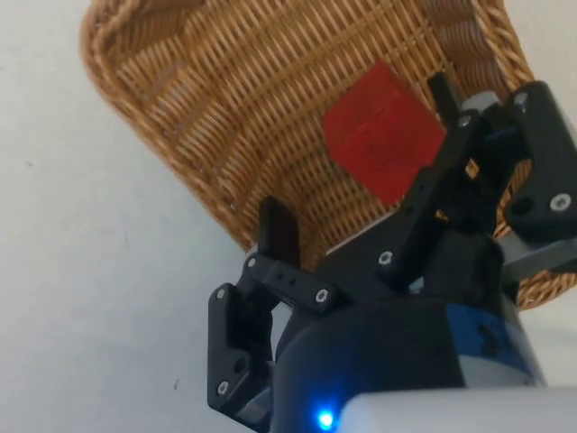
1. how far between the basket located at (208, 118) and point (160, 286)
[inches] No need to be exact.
7 inches.
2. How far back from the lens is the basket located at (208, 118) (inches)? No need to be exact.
13 inches.
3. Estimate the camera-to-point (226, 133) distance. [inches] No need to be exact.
13 inches.
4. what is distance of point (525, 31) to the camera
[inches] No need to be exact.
13 inches.
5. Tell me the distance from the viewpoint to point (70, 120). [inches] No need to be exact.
14 inches.
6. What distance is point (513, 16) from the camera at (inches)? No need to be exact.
13 inches.
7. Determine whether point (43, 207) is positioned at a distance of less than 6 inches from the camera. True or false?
False.
